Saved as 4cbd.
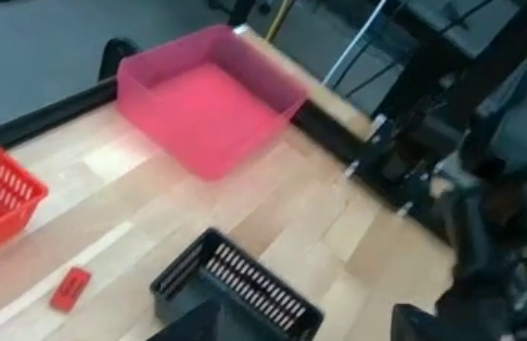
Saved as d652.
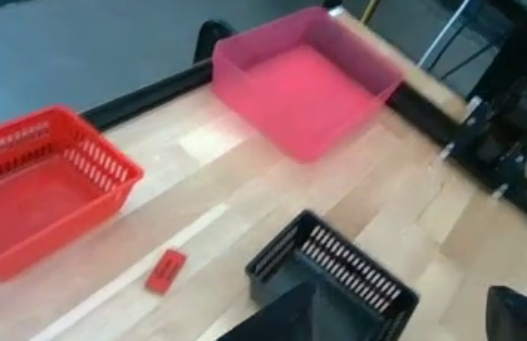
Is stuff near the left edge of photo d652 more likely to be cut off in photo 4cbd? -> Yes
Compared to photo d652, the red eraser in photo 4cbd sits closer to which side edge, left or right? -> Left
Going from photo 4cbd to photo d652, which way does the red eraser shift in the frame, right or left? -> Right
